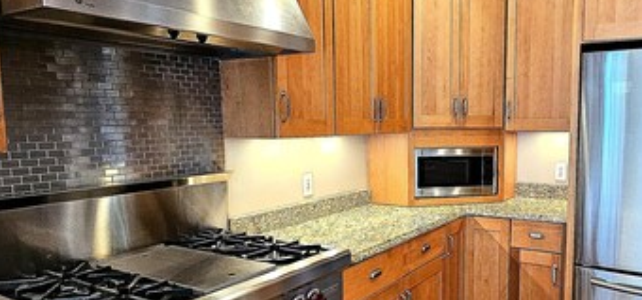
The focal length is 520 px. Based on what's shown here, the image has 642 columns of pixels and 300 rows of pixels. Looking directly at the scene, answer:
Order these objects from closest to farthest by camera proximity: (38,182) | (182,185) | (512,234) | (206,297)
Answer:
(206,297) → (38,182) → (182,185) → (512,234)

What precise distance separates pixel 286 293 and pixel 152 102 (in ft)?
2.99

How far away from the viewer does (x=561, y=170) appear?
3143 mm

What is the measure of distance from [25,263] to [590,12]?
2.49 m

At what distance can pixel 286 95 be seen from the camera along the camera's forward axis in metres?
2.17

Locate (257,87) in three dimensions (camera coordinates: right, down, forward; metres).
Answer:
(-0.24, -0.25, 2.21)

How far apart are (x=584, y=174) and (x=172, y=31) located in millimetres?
1922

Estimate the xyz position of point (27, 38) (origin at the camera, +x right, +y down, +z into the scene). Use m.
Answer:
(-0.86, -0.33, 1.76)

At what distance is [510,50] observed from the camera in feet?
9.84

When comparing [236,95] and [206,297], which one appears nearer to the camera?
[206,297]

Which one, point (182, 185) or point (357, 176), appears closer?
point (182, 185)

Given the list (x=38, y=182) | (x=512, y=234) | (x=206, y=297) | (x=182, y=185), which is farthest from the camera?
(x=512, y=234)

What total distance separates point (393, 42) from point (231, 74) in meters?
0.94

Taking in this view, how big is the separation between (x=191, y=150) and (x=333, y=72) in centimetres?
69

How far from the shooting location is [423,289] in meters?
2.58

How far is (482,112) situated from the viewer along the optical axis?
3043mm

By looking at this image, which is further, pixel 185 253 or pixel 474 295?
pixel 474 295

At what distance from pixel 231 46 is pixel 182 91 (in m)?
0.37

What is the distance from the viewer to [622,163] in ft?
7.41

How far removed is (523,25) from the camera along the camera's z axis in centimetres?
295

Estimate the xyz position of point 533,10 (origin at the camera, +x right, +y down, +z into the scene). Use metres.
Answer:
(1.24, -0.82, 2.91)

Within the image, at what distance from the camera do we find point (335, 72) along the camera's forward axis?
2.42m

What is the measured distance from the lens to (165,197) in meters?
2.15
